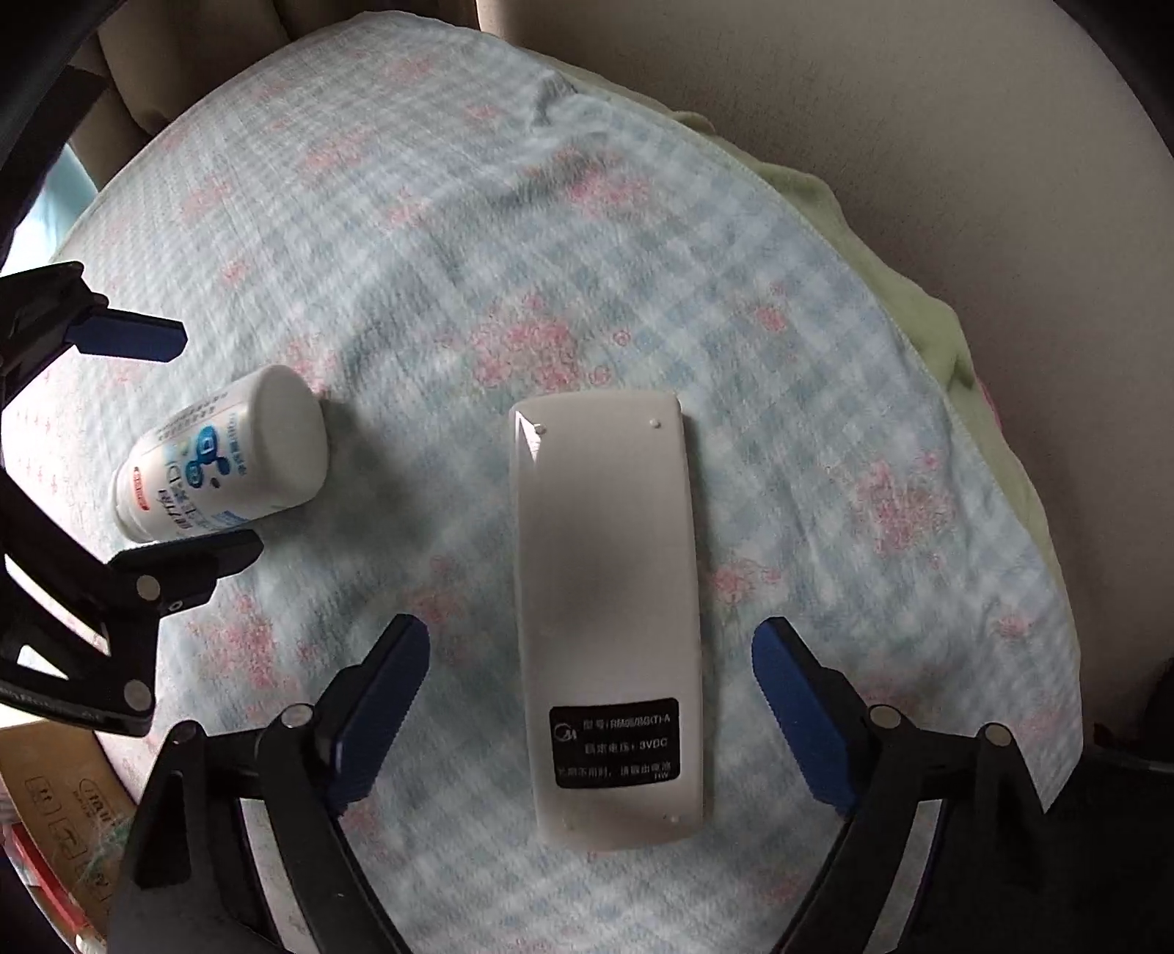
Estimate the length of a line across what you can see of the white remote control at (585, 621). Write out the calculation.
Physical span ~ 6.2 cm
Edges: (519, 624), (699, 616)
Span in pixels = sqrt((699 - 519)**2 + (624 - 616)**2) = 180 px
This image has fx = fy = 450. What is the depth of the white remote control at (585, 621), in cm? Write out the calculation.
Distance = focal length * physical span / span in pixels = 450 * 6.2 / 180 = 15.5 cm
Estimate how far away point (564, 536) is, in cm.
15.1
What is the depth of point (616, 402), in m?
0.160
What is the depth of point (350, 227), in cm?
17.2
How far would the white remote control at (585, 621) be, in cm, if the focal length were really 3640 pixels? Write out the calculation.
Distance = focal length * physical span / span in pixels = 3640 * 6.2 / 180 = 125.4 cm
